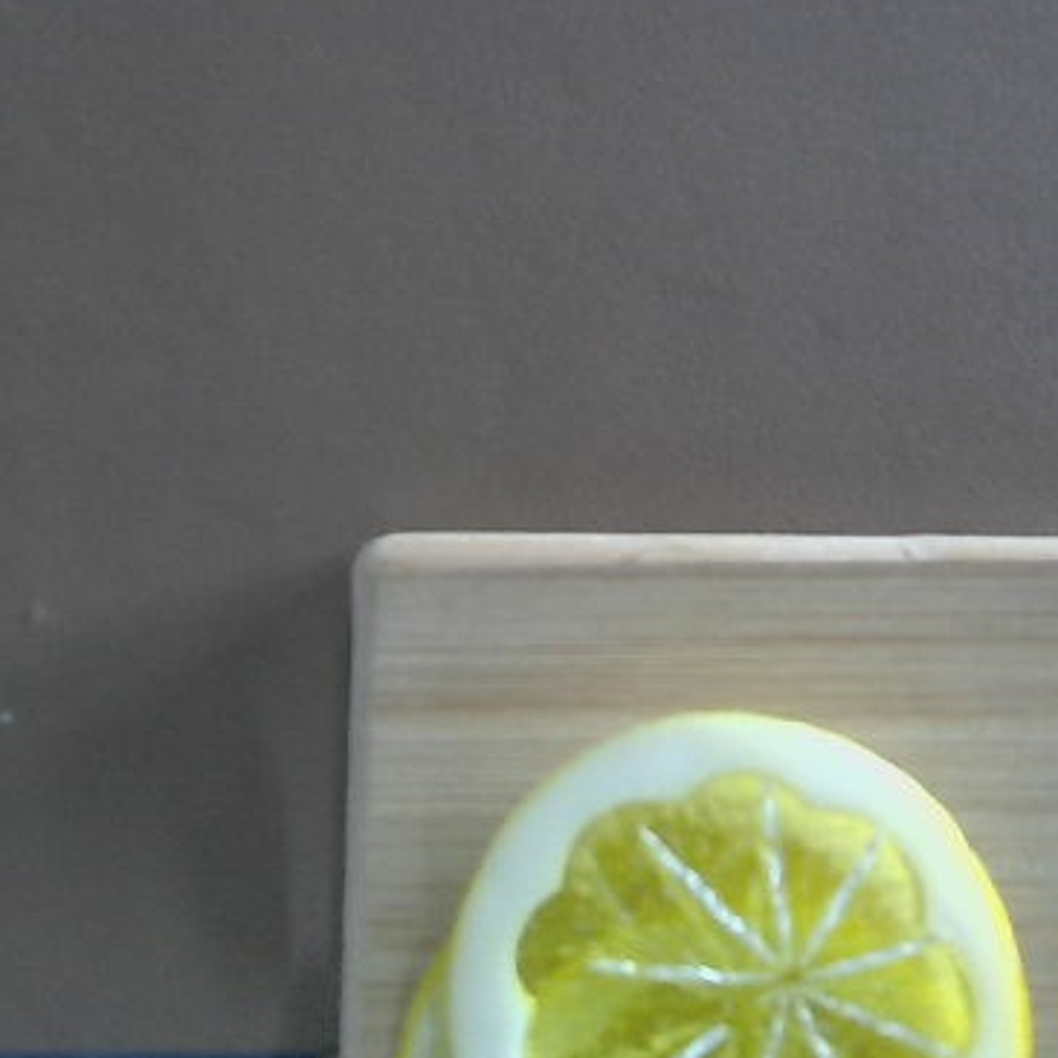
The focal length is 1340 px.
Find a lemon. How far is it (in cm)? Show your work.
Position in the image: (729, 897)
Endpoints: (468, 895), (995, 895)
Size in the image = 995 - 468 = 527 px
Actual size ≈ 5.4 cm
Distance = focal length × actual size / size in the image = 1340 × 5.4 / 527 = 13.7 cm
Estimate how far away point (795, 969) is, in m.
0.134
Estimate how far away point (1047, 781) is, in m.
0.152
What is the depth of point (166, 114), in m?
0.177
